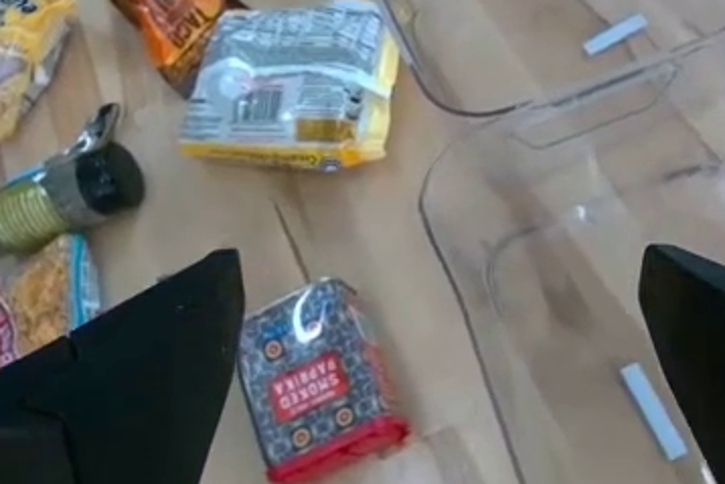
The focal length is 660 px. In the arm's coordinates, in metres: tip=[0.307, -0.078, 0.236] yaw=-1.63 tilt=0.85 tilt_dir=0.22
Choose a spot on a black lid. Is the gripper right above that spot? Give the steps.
Black lid: at (108, 175)
Spot straight below the gripper: (571, 416)
Error right in the picture ~ -0.258 m
Error up in the picture ~ 0.142 m
Picture right, in the arm's axes = (cos(yaw), sin(yaw)) = (cos(-1.63), sin(-1.63)) = (-0.059, -0.998)
Picture up, in the arm's axes = (-sin(yaw), cos(yaw)) = (0.998, -0.059)
Move = error right * picture right + error up * picture up = -0.258 * (-0.059, -0.998) + 0.142 * (0.998, -0.059) = (0.157, 0.249) m
Goal = tip + move = (0.307, -0.078) + (0.157, 0.249) = (0.464, 0.171) m
Distance to move = sqrt(0.157**2 + 0.249**2) = 0.294 m
Lined up (within 0.02 m)? 0.294 >= 0.02, so no
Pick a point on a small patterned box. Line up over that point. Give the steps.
Small patterned box: at (314, 381)
Spot straight below the gripper: (571, 416)
Error right in the picture ~ -0.113 m
Error up in the picture ~ 0.014 m
Picture right, in the arm's axes = (cos(yaw), sin(yaw)) = (cos(-1.63), sin(-1.63)) = (-0.059, -0.998)
Picture up, in the arm's axes = (-sin(yaw), cos(yaw)) = (0.998, -0.059)
Move = error right * picture right + error up * picture up = -0.113 * (-0.059, -0.998) + 0.014 * (0.998, -0.059) = (0.021, 0.112) m
Goal = tip + move = (0.307, -0.078) + (0.021, 0.112) = (0.328, 0.034) m
Distance to move = sqrt(0.021**2 + 0.112**2) = 0.114 m
Lined up before moving (within 0.02 m)? 0.114 >= 0.02, so no
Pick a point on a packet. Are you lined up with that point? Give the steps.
Packet: at (41, 300)
Spot straight below the gripper: (571, 416)
Error right in the picture ~ -0.282 m
Error up in the picture ~ 0.064 m
Picture right, in the arm's axes = (cos(yaw), sin(yaw)) = (cos(-1.63), sin(-1.63)) = (-0.059, -0.998)
Picture up, in the arm's axes = (-sin(yaw), cos(yaw)) = (0.998, -0.059)
Move = error right * picture right + error up * picture up = -0.282 * (-0.059, -0.998) + 0.064 * (0.998, -0.059) = (0.081, 0.278) m
Goal = tip + move = (0.307, -0.078) + (0.081, 0.278) = (0.388, 0.200) m
Distance to move = sqrt(0.081**2 + 0.278**2) = 0.290 m
Lined up (within 0.02 m)? 0.290 >= 0.02, so no
